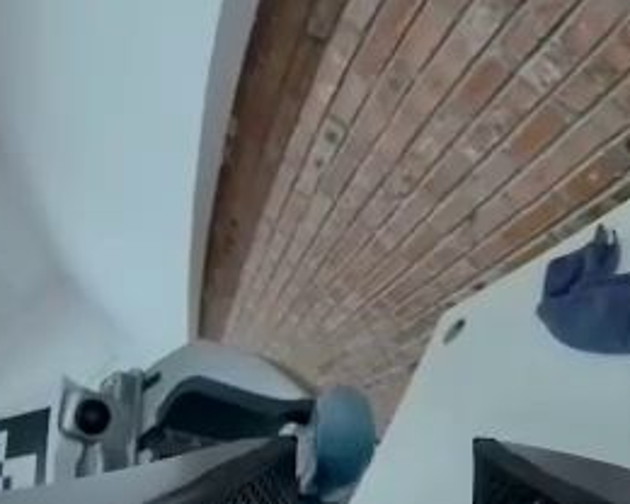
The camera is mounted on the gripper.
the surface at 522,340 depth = 42.9 centimeters.
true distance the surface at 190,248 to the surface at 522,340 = 101.1 centimeters.
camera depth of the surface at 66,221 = 197.5 centimeters.
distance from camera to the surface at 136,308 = 233.3 centimeters.
